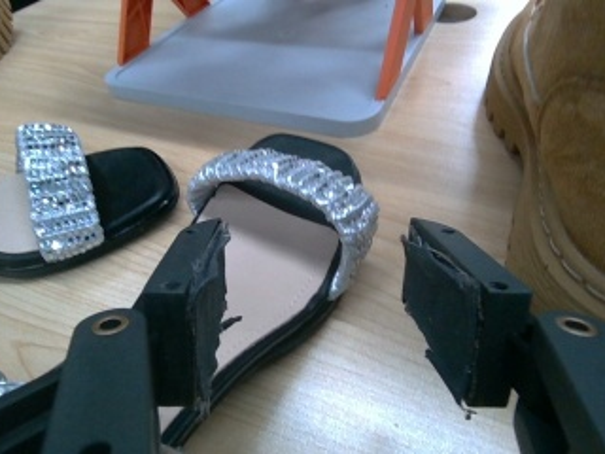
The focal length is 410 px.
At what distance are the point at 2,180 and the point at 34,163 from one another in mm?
58

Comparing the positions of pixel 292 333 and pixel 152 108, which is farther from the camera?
pixel 152 108

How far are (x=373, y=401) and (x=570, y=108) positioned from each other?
12.1 centimetres

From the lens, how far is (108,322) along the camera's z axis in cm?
6.7

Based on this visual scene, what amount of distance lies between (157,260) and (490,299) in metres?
0.178

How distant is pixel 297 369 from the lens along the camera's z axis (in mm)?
167

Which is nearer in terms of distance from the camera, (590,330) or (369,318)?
(590,330)

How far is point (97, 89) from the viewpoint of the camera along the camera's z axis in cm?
35.3

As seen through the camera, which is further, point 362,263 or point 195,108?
point 195,108

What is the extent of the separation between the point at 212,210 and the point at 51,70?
0.304 meters

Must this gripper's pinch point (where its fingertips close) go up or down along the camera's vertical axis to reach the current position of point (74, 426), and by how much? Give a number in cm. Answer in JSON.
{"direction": "down", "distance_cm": 1.8}

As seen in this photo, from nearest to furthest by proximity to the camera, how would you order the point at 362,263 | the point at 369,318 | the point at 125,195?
the point at 369,318 → the point at 362,263 → the point at 125,195

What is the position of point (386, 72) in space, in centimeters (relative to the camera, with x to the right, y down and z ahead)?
(5.5, -10.2, 27.4)

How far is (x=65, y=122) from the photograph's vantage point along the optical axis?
0.319 metres

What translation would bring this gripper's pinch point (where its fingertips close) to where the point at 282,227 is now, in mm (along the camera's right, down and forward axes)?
(-13, -6, 85)

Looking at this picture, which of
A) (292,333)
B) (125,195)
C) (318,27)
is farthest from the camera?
(318,27)

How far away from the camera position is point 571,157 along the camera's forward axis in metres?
0.134

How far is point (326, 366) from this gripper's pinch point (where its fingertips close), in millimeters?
75

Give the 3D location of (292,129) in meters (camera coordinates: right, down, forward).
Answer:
(-0.008, -0.067, 0.283)

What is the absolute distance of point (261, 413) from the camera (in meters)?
0.157

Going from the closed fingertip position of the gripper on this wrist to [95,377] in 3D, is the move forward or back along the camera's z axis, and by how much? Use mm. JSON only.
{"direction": "back", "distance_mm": 58}

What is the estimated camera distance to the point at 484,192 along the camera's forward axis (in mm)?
228

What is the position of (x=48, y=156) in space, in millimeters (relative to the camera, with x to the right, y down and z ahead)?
(-135, -38, 209)

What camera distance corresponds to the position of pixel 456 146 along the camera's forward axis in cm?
25.6

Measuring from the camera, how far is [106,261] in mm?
214

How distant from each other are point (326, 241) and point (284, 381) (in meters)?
0.063
